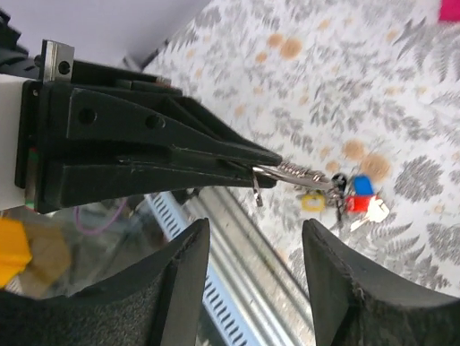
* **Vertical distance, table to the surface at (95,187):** 0.363 metres.
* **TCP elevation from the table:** 0.341 metres.
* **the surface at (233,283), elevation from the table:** 0.000 metres.
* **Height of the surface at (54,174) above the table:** 0.380 metres.
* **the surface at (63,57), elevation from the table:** 0.394 metres.
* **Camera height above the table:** 0.475 metres.
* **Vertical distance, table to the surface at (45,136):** 0.389 metres.
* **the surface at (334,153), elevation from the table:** 0.000 metres.
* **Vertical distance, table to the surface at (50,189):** 0.378 metres.
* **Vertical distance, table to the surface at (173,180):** 0.330 metres.
